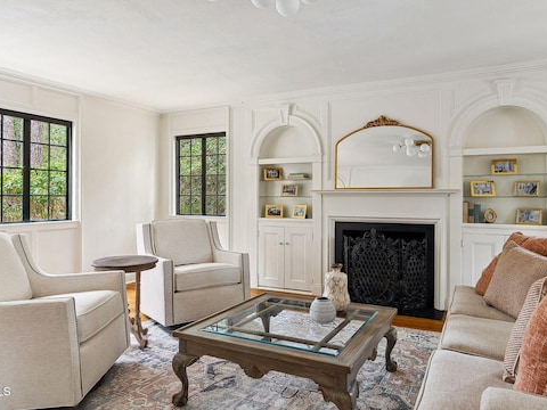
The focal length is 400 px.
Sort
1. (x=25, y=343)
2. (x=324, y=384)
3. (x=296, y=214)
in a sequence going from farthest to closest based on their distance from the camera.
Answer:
(x=296, y=214) → (x=25, y=343) → (x=324, y=384)

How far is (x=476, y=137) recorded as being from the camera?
4026 millimetres

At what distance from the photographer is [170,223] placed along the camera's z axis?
403 centimetres

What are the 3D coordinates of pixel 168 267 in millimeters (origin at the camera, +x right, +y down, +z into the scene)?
(-882, 522, 3369)

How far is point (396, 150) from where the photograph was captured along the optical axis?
13.7ft

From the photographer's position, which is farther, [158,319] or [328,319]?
[158,319]

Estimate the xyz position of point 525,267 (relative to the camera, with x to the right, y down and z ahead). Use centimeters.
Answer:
(142, 35, 219)

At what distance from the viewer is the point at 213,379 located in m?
2.45

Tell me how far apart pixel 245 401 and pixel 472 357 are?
121 centimetres

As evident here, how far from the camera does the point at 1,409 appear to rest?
2041 millimetres

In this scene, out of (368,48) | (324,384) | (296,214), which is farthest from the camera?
(296,214)

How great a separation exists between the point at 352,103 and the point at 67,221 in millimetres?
3496

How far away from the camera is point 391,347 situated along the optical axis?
2.50m

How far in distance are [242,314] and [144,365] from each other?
0.83 m

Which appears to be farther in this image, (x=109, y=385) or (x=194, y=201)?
(x=194, y=201)

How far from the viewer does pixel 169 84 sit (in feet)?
14.6

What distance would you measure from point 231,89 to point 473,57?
8.27 feet

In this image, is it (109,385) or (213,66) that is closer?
(109,385)

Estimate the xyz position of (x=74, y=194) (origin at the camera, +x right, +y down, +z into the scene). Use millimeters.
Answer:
(-2324, -127, 4737)

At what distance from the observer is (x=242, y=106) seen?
16.7 feet

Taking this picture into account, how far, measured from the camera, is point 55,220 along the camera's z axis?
180 inches

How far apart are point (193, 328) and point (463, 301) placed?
1.68m

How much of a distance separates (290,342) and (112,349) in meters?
1.22
